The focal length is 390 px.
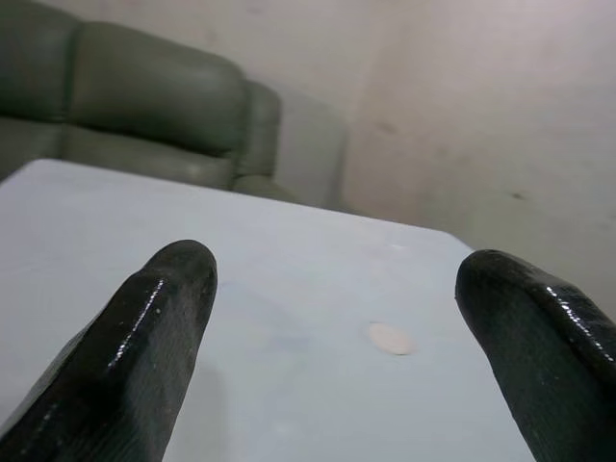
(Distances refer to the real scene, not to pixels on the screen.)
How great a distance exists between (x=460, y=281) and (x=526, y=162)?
96.6 cm

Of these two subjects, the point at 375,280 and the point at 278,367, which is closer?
the point at 278,367

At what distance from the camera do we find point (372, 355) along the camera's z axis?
0.33m

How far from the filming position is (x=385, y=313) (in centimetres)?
40.6

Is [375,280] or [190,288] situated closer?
[190,288]

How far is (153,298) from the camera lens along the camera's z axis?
2.69 inches

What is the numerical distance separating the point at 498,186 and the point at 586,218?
217 mm

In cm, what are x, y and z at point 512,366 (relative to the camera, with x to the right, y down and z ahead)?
(4.0, 2.8, 7.9)

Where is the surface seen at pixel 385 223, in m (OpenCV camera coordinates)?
(0.141, -0.011, 0.764)

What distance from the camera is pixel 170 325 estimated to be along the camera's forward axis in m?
0.07

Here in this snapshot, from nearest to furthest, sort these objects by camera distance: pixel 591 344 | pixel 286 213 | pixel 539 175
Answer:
pixel 591 344
pixel 286 213
pixel 539 175

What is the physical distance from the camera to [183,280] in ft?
0.25

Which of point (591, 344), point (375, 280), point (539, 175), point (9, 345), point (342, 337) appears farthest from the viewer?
point (539, 175)

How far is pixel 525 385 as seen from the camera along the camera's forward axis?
7.5 cm

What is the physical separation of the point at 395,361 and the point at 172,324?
0.29 m

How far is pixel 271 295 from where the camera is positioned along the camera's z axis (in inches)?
14.84

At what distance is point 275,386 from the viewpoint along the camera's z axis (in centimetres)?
26.0

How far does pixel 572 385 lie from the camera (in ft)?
0.21

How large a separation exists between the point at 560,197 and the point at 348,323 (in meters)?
0.73

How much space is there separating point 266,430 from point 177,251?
17.3cm

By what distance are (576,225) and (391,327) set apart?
669 millimetres

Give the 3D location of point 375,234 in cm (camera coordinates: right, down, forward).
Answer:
(11.1, 0.9, 69.7)

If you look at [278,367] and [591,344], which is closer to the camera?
[591,344]
